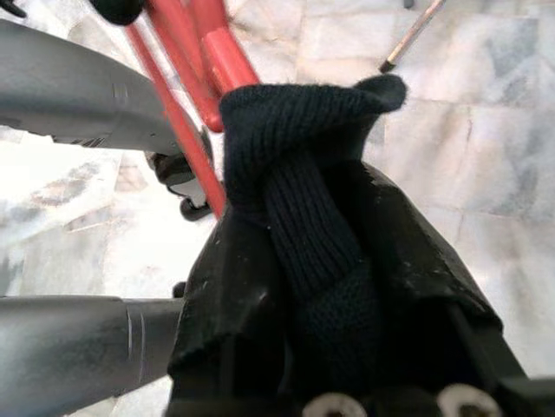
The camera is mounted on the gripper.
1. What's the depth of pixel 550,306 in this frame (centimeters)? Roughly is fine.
75 cm
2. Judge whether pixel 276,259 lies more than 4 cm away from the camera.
yes
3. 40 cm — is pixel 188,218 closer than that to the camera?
no
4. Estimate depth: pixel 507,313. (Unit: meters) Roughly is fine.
0.76 m
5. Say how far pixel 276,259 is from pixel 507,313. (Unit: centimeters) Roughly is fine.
90 cm
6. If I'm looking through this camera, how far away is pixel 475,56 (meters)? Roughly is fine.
0.92 m
